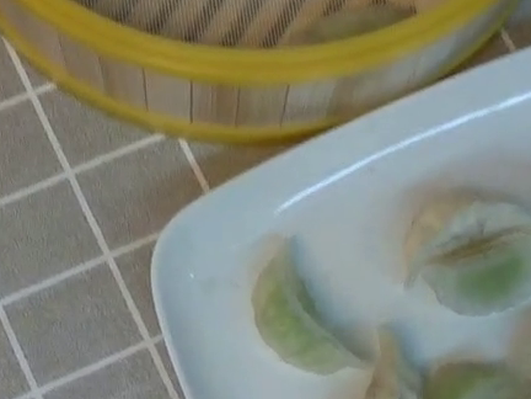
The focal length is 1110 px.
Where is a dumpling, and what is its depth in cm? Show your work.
Location: (293, 331)
Edges: (264, 268), (325, 373)
Apparent size = sqrt((325 - 264)^2 + (373 - 268)^2) = 121 px
Real size: about 4.5 cm
Distance = focal length * real size / apparent size = 1110 * 4.5 / 121 = 41.3 cm
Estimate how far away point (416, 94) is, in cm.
42.9
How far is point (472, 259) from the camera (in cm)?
41.6
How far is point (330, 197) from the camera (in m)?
0.434
